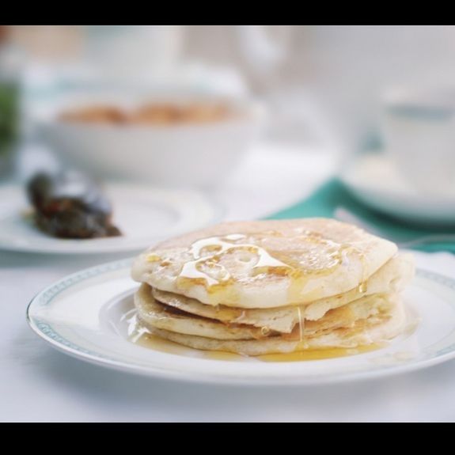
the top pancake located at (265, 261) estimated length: 12.7 cm
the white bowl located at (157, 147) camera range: 96.8 cm
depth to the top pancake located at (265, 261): 59.4 cm
